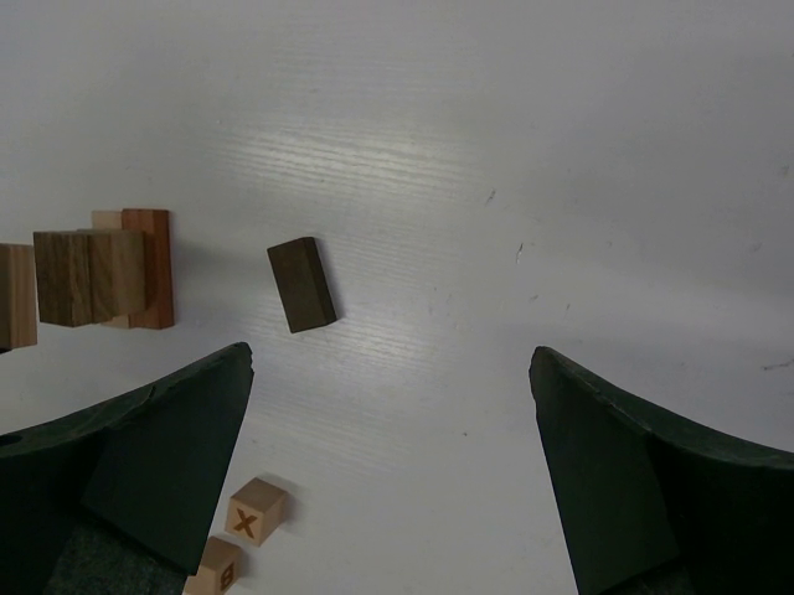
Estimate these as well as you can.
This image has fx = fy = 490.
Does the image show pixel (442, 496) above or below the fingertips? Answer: below
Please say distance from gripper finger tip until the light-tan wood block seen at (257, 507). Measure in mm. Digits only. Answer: 258
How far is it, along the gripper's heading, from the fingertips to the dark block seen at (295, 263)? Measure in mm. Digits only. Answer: 139
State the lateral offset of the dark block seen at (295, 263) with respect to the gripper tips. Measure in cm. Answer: 6.9 left
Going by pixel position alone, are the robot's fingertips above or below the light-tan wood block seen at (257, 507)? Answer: above
